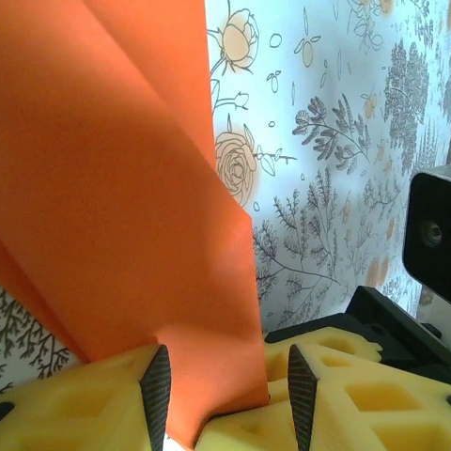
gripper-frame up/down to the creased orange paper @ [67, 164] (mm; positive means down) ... -53
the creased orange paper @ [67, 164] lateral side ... left
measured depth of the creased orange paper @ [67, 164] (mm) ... 67
